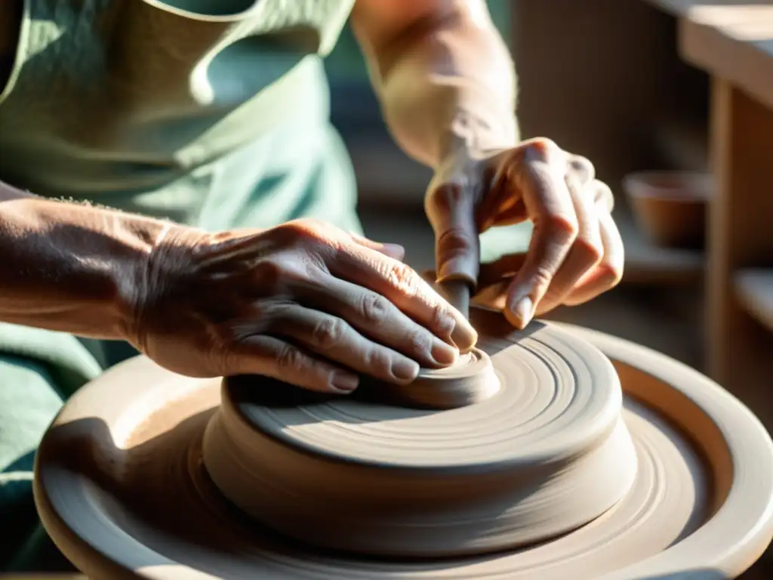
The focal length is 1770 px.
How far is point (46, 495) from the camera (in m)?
0.95
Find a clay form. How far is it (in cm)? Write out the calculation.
Pixel: (432, 458)
Edge pixels: (213, 479), (630, 439)
Span in pixels = sqrt((630 - 213)^2 + (479 - 439)^2) = 419 px
Physical span: about 22.0 cm
Distance from the camera = focal length * physical span / span in pixels = 1770 * 22.0 / 419 = 92.9 cm
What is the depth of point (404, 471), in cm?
90.1
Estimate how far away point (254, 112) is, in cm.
123.3
